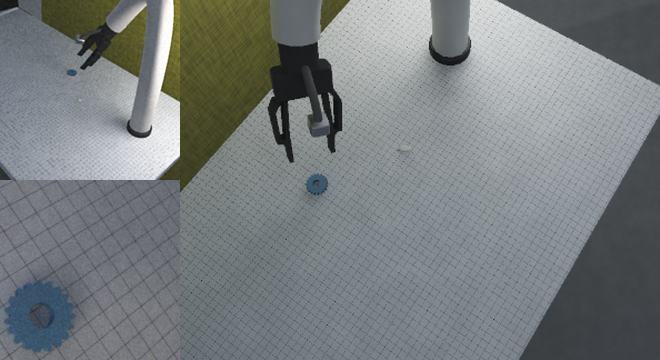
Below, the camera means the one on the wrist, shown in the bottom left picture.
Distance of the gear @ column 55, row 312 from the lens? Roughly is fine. Around 18 centimetres.
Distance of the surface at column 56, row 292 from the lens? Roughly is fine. Around 18 centimetres.
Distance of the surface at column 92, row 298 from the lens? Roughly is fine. Around 20 centimetres.
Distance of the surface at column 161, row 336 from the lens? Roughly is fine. Around 21 centimetres.
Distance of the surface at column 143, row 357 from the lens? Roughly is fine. Around 20 centimetres.
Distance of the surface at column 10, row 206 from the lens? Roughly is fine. Around 19 centimetres.
